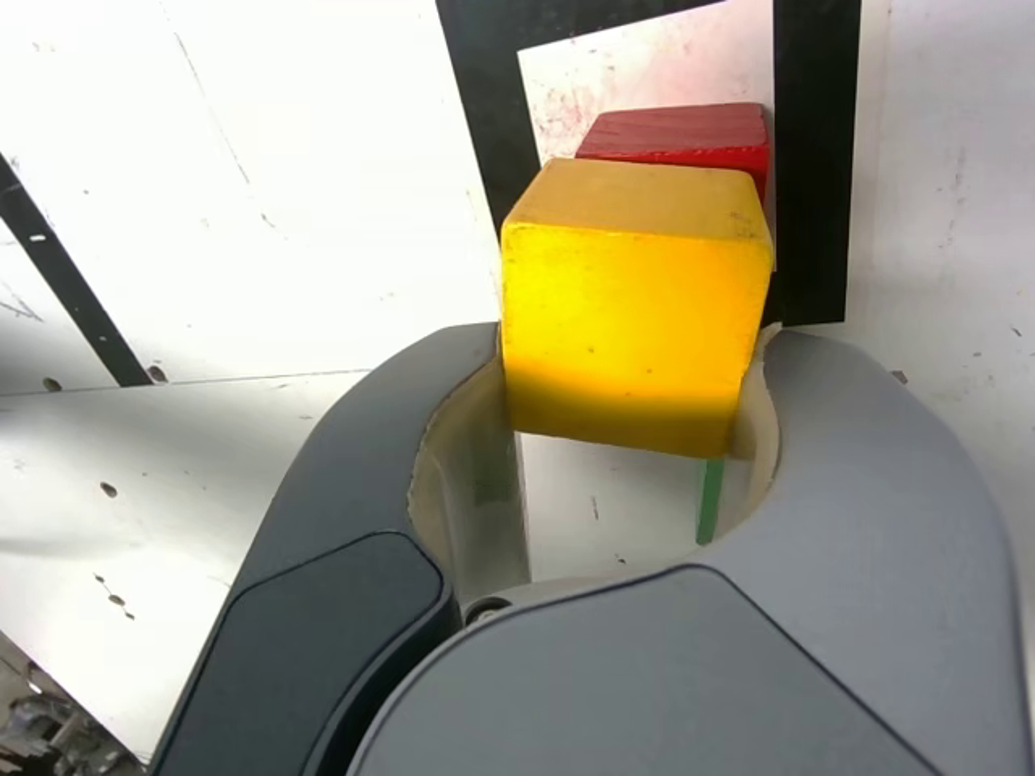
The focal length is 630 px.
teleop here, will the yellow cube at (637,265) fit between the pads at 6cm open? True or false? -> true
Give me the range from the camera to the black strip at (109,343). -> 26.3cm
Which is closest to the camera between the red cube at (691,136) and the yellow cube at (637,265)? -> the yellow cube
Checking: how far is the red cube at (691,136) from the yellow cube at (637,265)? -> 6.0cm
